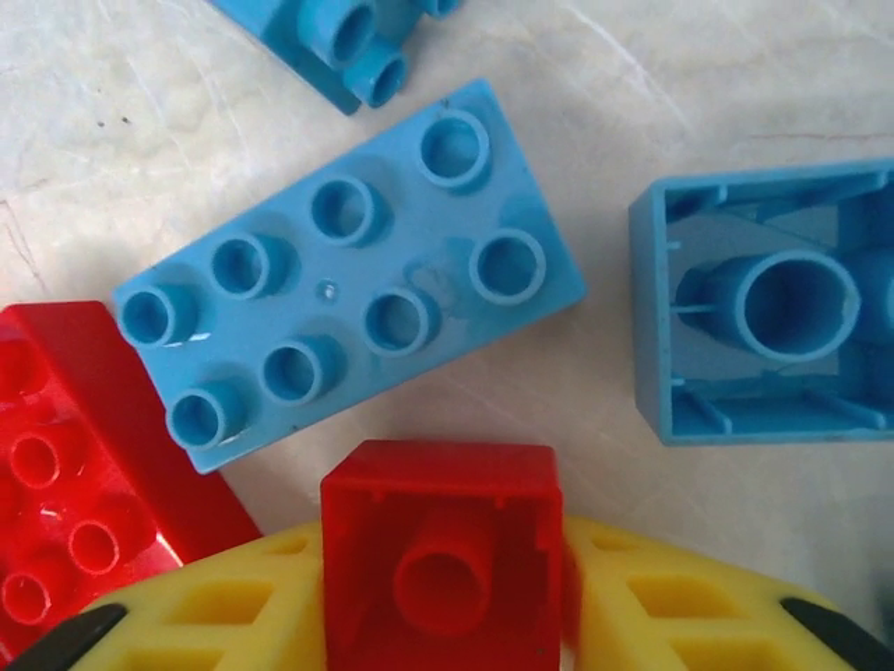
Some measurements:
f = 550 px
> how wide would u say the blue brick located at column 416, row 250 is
~3.0 centimetres.
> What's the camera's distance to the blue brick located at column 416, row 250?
~7.2 centimetres.
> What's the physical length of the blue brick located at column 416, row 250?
~6.2 centimetres.
